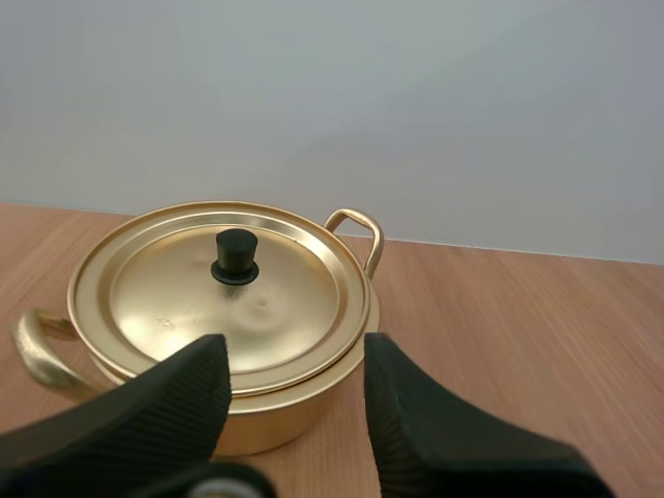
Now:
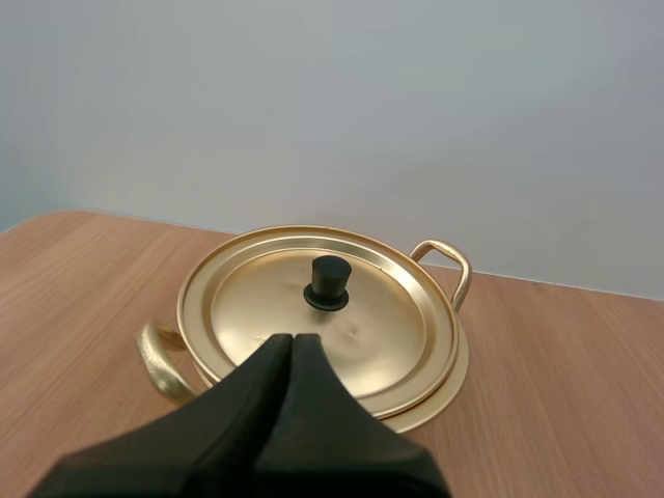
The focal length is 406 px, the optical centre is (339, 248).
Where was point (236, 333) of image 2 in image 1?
[138, 317]
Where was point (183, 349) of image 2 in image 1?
[75, 338]
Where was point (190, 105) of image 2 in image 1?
[81, 77]
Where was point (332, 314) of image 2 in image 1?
[241, 288]
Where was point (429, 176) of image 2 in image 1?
[344, 147]
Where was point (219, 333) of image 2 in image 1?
[119, 319]
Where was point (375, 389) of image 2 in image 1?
[289, 357]
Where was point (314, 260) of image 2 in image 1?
[218, 235]
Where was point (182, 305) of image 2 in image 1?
[73, 293]
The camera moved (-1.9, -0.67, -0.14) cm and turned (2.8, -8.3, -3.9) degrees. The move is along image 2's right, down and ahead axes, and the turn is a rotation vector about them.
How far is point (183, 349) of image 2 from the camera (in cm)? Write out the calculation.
In image 1: (75, 338)
Lens distortion: small
With the camera's turn undone = (75, 338) rotated by (-2.8, 8.3, 3.9) degrees = (144, 336)
Parallax in x = 144 - 183 = -39 px
Pixels from centre = 144 - 339 = -195 px
Depth = (focal length × move right - pixels from centre × move ahead) / parallax = (406 × (-1.9) - (-195) × (-0.14)) / (-39) = (-771.4 - 27.3) / (-39) = -798.7 / (-39) = 20.5 cm
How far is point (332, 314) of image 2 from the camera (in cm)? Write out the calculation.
In image 1: (241, 288)
Lens distortion: small
With the camera's turn undone = (241, 288) rotated by (-2.8, 8.3, 3.9) degrees = (298, 302)
Parallax in x = 298 - 332 = -34 px
Pixels from centre = 298 - 339 = -41 px
Depth = (focal length × move right - pixels from centre × move ahead) / parallax = (406 × (-1.9) - (-41) × (-0.14)) / (-34) = (-771.4 - 5.74) / (-34) = -777.14 / (-34) = 22.9 cm
